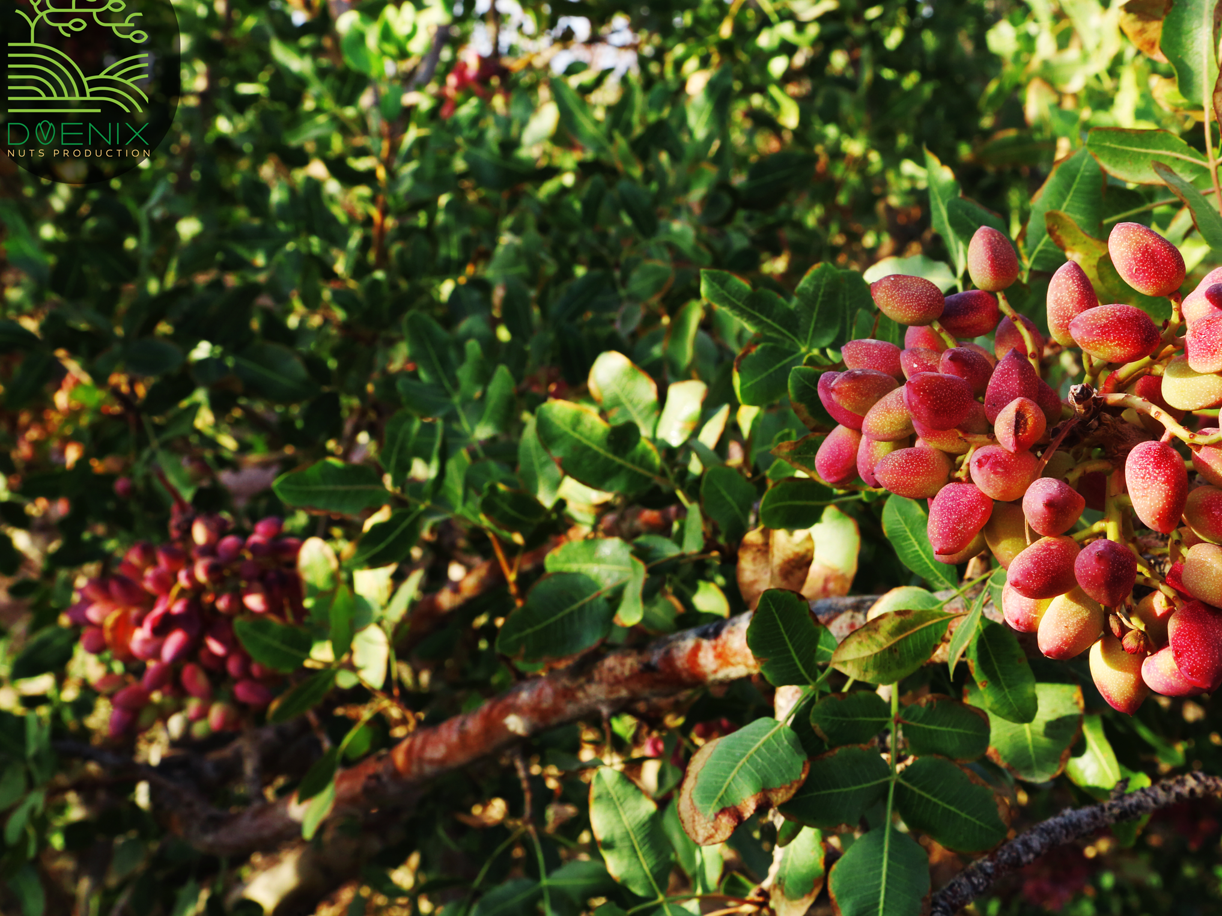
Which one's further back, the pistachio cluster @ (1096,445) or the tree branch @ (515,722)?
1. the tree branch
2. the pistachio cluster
1
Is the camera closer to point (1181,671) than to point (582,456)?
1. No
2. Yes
2
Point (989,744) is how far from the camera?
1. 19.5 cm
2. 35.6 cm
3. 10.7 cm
2
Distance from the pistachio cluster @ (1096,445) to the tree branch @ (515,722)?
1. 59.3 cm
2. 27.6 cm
2
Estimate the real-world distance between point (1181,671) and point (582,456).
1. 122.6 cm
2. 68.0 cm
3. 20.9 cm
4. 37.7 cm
3
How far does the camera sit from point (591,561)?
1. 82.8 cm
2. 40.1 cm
2
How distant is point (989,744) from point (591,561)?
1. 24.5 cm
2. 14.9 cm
2
